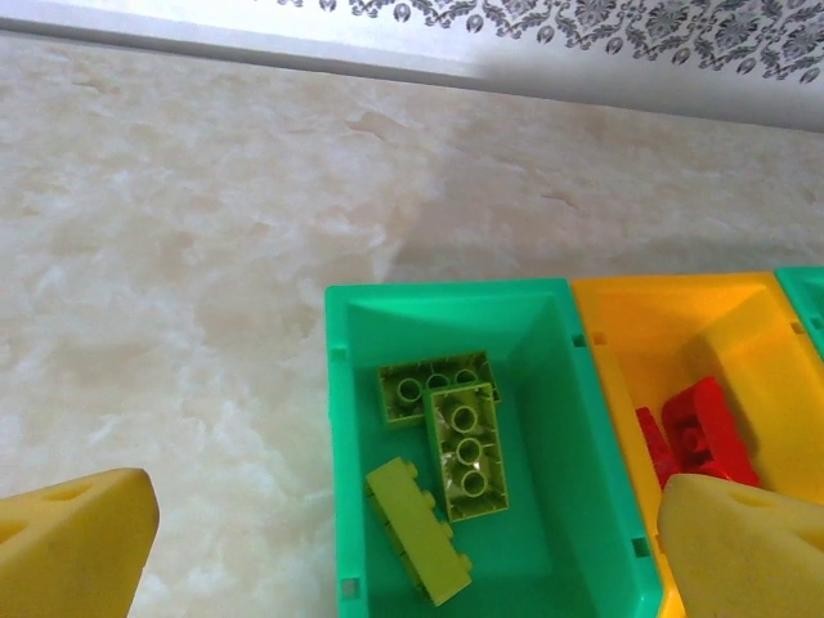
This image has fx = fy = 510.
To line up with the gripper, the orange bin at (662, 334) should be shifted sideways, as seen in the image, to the left.
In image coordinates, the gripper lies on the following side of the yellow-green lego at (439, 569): left.
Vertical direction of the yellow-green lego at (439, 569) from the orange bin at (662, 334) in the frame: down
